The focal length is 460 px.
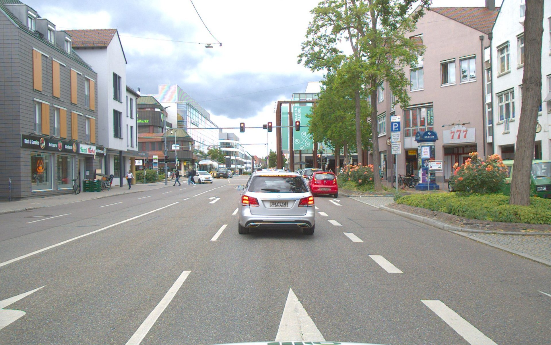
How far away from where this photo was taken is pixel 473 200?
13766 mm

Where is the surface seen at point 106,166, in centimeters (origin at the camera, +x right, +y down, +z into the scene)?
(-1497, -28, 3993)

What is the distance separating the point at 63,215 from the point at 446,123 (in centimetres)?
3538

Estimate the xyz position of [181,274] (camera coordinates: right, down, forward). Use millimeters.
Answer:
(-1427, 1444, 6736)

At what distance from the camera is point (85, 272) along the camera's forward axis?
688 centimetres

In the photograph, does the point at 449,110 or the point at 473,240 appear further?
the point at 449,110

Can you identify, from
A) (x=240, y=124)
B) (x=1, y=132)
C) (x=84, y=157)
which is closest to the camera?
(x=1, y=132)

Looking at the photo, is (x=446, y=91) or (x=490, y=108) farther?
(x=446, y=91)

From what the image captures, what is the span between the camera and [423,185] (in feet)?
110

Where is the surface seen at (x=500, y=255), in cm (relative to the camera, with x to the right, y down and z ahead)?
(415, 153, 873)

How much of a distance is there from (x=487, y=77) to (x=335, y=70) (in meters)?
15.0

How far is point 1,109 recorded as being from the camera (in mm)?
25336

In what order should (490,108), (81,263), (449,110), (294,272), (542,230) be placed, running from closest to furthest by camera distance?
(294,272) < (81,263) < (542,230) < (490,108) < (449,110)

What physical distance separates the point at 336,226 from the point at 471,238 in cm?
338

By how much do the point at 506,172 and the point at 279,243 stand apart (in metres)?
10.4

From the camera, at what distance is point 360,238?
10.6m

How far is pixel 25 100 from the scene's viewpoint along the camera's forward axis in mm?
25849

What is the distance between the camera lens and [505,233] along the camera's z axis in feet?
36.7

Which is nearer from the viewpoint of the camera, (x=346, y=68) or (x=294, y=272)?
(x=294, y=272)

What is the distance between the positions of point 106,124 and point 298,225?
33.6m

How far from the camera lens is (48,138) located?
93.3 ft

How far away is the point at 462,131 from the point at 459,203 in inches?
1182

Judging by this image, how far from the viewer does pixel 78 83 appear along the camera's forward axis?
33.3m
